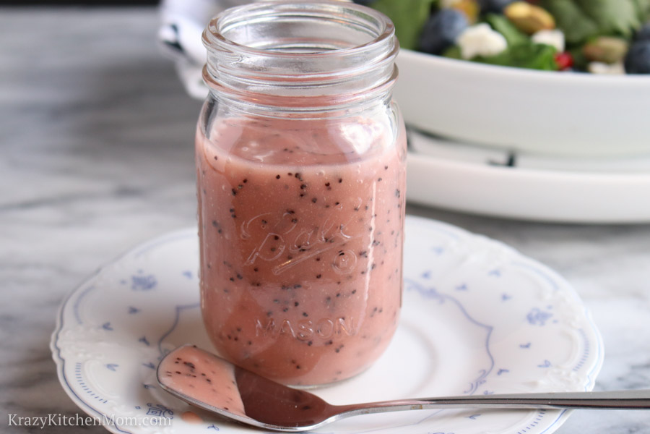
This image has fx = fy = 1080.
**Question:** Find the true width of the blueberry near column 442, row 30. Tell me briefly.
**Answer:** Roughly 1.5 cm.

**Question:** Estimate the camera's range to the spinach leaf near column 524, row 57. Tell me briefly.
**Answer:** Looks like 43.3 cm.

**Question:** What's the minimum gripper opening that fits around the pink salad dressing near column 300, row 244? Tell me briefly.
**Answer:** Approximately 7.7 cm.

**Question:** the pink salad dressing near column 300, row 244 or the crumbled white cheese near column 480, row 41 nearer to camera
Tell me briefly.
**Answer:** Closer: the pink salad dressing

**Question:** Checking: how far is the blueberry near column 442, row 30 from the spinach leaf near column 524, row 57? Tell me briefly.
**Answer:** Close to 4.3 cm.

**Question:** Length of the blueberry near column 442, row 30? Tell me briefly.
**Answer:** Roughly 2.3 cm.

